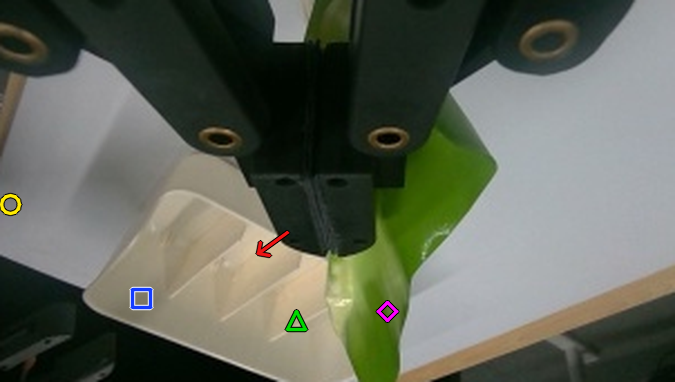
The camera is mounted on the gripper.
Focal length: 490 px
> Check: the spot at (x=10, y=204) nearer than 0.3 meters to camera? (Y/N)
N
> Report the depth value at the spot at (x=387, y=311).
~0.137 meters
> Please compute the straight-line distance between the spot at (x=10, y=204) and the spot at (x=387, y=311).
~0.455 meters
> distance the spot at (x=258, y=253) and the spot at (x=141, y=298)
~0.104 meters
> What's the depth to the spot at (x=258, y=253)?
~0.455 meters
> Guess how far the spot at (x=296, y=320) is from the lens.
~0.441 meters
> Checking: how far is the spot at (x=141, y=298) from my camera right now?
~0.416 meters
